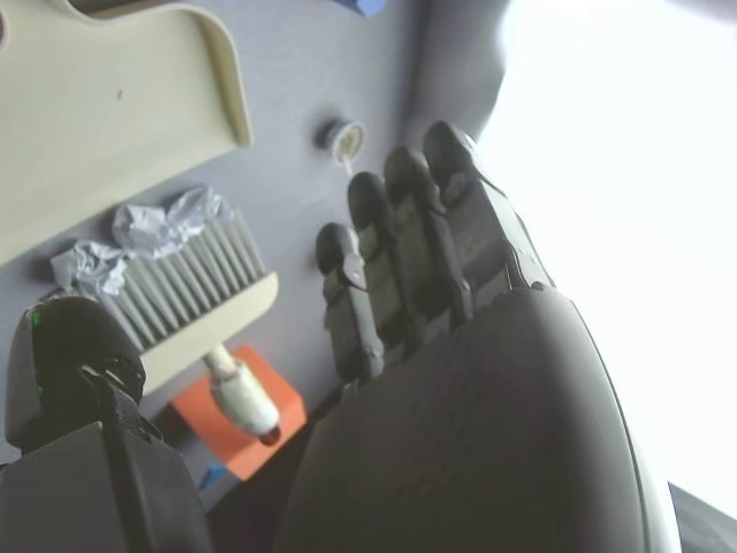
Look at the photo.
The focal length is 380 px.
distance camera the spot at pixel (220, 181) 29.1 cm
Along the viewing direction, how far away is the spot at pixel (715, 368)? 43.1 cm
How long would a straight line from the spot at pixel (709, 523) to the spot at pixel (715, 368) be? 34.5 cm
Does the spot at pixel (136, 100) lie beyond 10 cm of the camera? yes
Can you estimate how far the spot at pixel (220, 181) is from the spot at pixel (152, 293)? 9.7 cm
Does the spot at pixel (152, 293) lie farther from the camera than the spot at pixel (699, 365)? no
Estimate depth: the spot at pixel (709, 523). 58.5 cm
